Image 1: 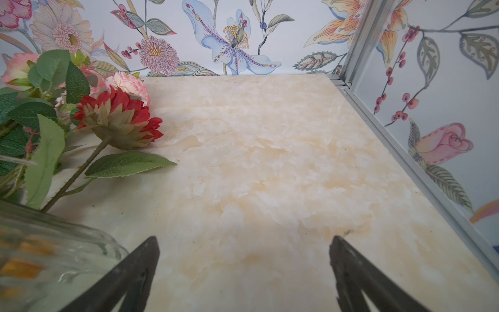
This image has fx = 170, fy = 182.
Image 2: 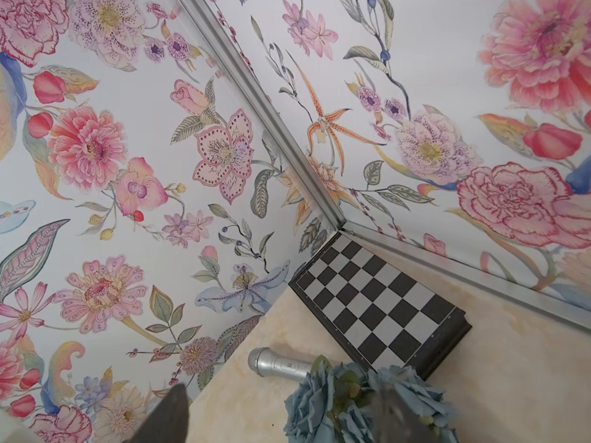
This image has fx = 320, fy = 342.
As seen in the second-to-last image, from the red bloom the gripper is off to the right.
